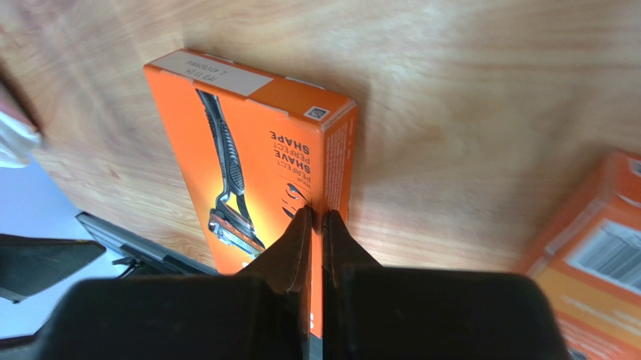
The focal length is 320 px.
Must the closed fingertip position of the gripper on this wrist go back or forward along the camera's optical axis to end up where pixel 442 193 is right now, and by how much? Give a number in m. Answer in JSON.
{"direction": "back", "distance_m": 0.023}

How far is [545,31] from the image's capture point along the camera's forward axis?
81mm

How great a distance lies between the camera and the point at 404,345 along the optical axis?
3.0cm

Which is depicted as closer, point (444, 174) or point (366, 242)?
point (444, 174)

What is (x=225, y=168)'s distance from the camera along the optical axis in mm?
162

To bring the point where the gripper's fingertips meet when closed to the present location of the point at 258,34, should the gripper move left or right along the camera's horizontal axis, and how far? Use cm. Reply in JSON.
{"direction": "left", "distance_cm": 2.3}

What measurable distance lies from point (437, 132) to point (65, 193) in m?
0.710

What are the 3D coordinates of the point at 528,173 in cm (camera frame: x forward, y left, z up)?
(10.4, -6.9, 0.2)

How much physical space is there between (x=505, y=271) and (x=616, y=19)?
0.095 meters

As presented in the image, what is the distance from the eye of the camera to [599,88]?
8.1 centimetres

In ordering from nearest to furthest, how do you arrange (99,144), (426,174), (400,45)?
(400,45), (426,174), (99,144)

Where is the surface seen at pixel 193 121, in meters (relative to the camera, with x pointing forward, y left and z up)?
(0.154, 0.059, 0.027)

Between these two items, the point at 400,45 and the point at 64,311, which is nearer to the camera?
the point at 64,311

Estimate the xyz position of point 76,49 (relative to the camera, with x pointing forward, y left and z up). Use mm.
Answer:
(232, 174, 94)

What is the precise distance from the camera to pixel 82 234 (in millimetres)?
704

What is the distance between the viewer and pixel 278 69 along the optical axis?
0.137 metres

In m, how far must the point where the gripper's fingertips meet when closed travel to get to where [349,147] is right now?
0.037

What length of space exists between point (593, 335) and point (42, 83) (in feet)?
1.435

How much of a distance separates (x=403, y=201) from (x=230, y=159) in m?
0.083

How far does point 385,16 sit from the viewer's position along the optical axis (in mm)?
100

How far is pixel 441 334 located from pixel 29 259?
0.904 feet

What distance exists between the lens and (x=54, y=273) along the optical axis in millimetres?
225

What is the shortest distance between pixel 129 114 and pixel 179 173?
57mm

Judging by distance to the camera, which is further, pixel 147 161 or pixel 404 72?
pixel 147 161

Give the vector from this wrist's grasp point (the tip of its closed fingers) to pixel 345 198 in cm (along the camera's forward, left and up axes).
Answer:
(0.3, -1.4, 0.8)

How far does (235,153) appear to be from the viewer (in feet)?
0.489

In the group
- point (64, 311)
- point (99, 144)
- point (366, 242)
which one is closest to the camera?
point (64, 311)
